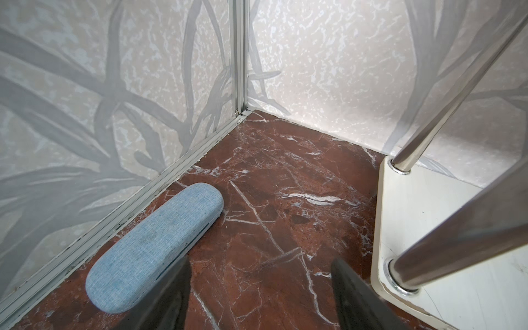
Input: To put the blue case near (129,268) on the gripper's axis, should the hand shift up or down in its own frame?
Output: down
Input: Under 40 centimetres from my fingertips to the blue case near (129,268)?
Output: yep
